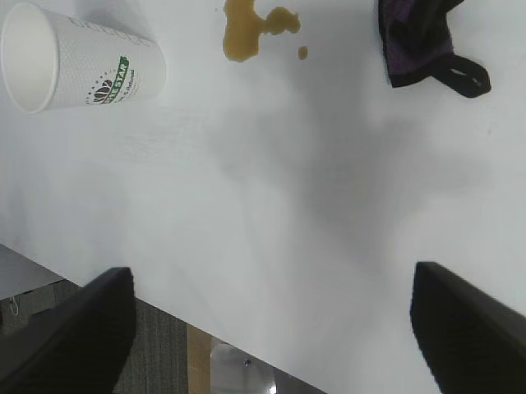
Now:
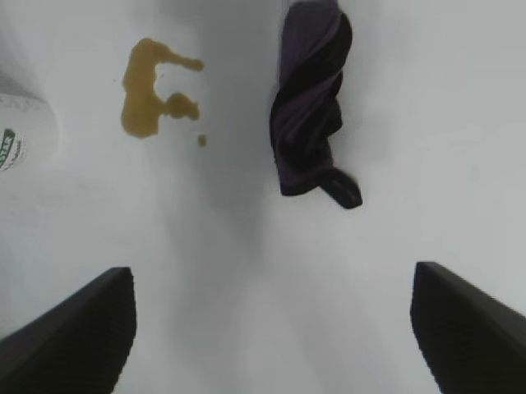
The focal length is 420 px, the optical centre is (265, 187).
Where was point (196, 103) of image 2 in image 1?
[296, 15]
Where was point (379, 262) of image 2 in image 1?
[511, 160]
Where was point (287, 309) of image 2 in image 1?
[397, 226]
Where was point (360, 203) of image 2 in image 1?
[488, 89]
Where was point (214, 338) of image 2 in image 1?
[316, 263]
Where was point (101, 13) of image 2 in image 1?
out of view
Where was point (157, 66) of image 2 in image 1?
out of view
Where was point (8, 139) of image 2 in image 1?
[123, 66]
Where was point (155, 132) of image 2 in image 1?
[255, 53]
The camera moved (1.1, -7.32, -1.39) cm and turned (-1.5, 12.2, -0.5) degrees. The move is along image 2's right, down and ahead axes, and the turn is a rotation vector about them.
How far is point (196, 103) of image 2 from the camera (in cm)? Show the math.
In image 1: (296, 15)
Lens distortion: small
Without the rotation = (296, 15) rotated by (1.5, -12.2, 0.5) degrees = (208, 1)
Disparity in y = 1 - 103 = -102 px
Pixels from centre = 1 - 187 = -186 px
Depth = (focal length * move down - pixels from centre * move ahead) / disparity = (420 * (-7.32) - (-186) * (-1.39)) / (-102) = (-3074.4 - 258.54) / (-102) = -3332.94 / (-102) = 32.7 cm
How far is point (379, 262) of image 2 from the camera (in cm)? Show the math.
In image 1: (511, 160)
Lens distortion: small
Without the rotation = (511, 160) rotated by (1.5, -12.2, 0.5) degrees = (403, 153)
Disparity in y = 153 - 262 = -109 px
Pixels from centre = 153 - 187 = -34 px
Depth = (focal length * move down - pixels from centre * move ahead) / disparity = (420 * (-7.32) - (-34) * (-1.39)) / (-109) = (-3074.4 - 47.26) / (-109) = -3121.66 / (-109) = 28.6 cm
